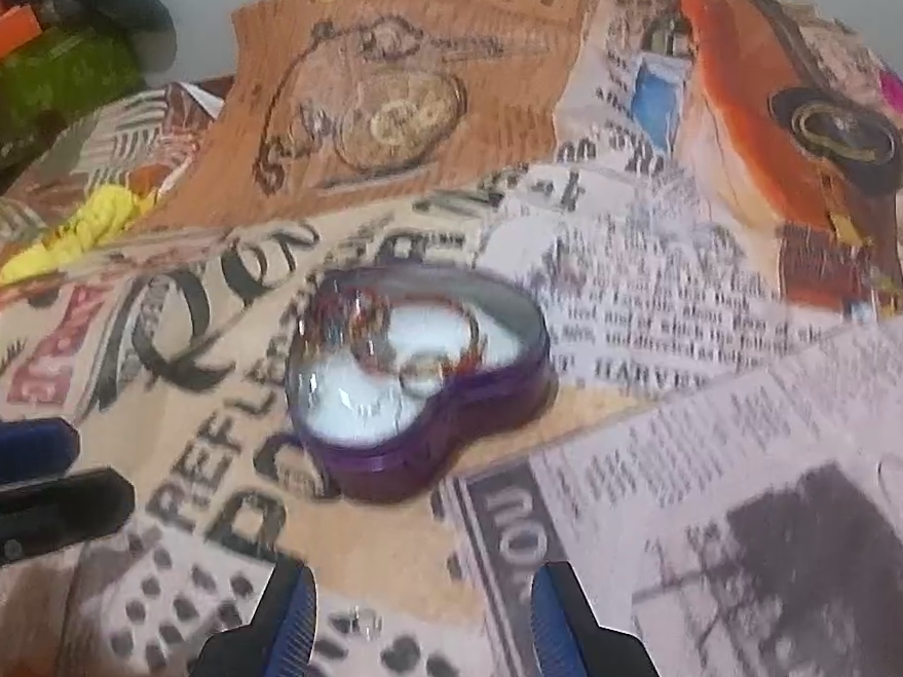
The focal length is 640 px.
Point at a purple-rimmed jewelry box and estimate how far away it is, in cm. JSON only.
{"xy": [478, 401], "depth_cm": 22.6}
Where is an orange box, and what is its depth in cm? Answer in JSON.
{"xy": [10, 30], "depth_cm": 106.5}
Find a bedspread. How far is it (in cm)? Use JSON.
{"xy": [832, 280], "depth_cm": 26.0}
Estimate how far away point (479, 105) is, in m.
0.501
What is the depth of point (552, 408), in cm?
24.3
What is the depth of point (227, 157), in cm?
59.9
